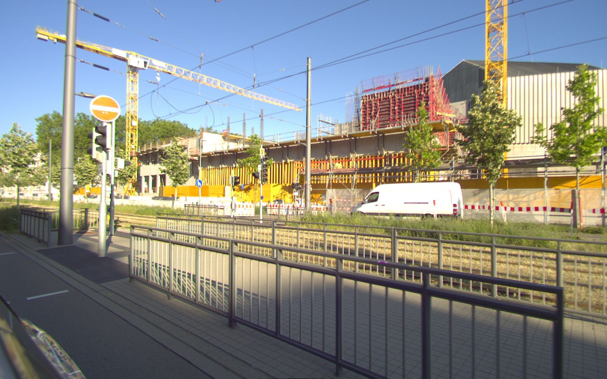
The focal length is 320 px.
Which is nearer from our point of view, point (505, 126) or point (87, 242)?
point (87, 242)

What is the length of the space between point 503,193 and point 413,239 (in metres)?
14.7

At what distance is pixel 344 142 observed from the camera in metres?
33.1

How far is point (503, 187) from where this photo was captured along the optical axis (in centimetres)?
2195

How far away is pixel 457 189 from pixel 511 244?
27.0ft

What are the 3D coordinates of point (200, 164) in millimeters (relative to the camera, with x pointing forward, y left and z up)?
(49603, 15374, 3612)

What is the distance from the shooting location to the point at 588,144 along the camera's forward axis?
52.5 feet

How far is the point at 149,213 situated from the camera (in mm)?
25675

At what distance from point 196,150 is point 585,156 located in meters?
48.1

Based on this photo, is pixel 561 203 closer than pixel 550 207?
No

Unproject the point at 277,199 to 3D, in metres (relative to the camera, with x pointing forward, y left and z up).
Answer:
(32.26, 2.14, -1.12)

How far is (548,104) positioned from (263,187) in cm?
3788

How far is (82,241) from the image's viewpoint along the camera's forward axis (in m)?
8.90

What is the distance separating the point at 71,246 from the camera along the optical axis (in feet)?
26.5

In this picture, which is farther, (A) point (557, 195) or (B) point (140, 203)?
(B) point (140, 203)

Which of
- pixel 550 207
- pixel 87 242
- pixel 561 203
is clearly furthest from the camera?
pixel 561 203

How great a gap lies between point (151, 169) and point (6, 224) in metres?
56.2

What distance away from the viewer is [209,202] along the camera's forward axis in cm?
2495

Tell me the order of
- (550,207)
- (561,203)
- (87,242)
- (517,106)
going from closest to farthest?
(87,242)
(517,106)
(550,207)
(561,203)

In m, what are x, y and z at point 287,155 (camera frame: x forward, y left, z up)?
(37.95, 1.41, 3.89)

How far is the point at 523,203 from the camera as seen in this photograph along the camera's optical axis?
2125 centimetres

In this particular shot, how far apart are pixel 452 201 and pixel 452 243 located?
806cm

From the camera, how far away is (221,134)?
5289cm
